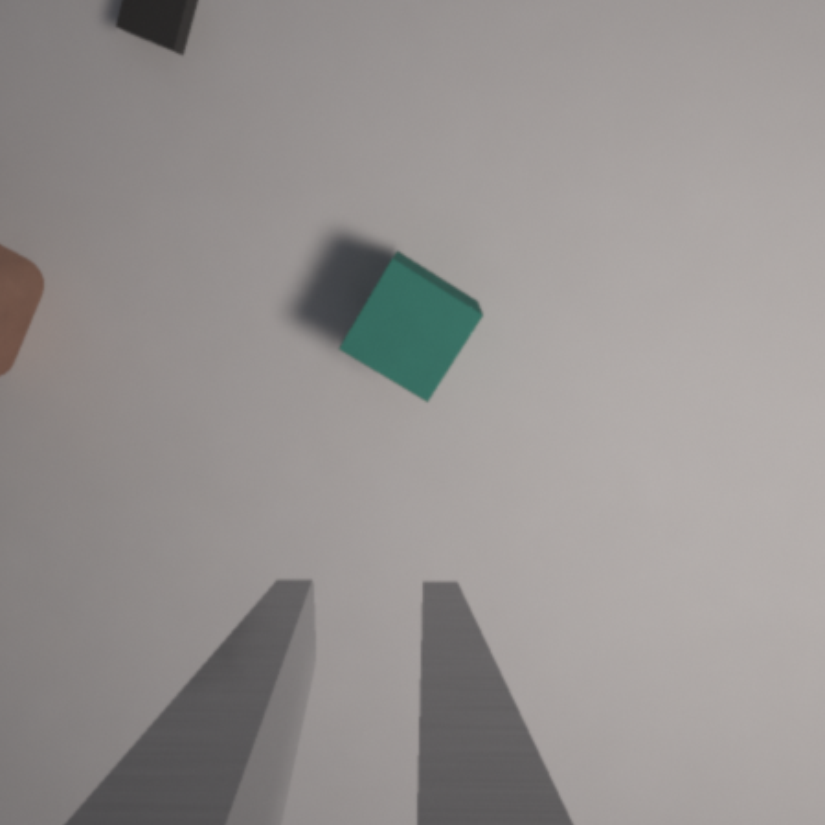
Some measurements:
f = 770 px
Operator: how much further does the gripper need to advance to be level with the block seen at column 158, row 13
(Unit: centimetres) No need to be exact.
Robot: 32
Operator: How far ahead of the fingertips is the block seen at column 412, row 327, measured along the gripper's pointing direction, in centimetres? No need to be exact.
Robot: 27
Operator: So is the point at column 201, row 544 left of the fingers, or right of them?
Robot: left
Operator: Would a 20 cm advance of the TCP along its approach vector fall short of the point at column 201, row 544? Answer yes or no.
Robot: yes
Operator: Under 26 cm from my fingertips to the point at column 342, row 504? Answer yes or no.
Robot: no
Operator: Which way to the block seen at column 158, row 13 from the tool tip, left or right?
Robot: left
